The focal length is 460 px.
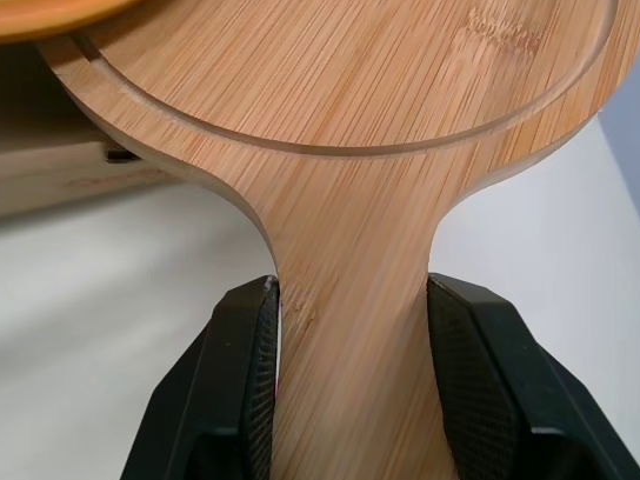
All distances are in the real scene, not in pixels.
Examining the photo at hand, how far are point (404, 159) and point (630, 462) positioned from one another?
0.08m

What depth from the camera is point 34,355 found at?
0.470 feet

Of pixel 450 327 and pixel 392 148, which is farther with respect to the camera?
pixel 392 148

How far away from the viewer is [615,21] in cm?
14.0

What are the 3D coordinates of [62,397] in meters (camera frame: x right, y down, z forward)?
(-0.083, 0.050, 0.145)

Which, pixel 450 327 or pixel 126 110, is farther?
pixel 126 110

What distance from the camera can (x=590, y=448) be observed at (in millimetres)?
58

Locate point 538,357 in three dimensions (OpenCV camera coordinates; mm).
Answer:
(31, 17, 65)

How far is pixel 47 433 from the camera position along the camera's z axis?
0.459ft

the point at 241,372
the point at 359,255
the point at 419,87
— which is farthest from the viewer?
the point at 419,87

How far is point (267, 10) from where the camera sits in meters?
0.13

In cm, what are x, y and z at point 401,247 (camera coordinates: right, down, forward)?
(1.8, 0.2, 10.3)

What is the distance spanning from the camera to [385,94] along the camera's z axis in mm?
125

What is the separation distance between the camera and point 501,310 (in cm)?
7.3

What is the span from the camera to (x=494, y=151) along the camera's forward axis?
117 mm

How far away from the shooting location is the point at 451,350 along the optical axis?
81 millimetres

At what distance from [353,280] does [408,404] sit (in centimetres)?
2.8

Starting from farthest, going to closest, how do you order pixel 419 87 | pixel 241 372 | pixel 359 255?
pixel 419 87 > pixel 359 255 > pixel 241 372

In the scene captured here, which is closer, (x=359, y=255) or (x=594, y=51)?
(x=359, y=255)

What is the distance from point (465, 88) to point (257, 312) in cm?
8.9

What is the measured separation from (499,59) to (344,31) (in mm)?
45

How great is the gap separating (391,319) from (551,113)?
0.08 meters

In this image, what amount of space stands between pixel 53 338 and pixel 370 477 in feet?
0.38
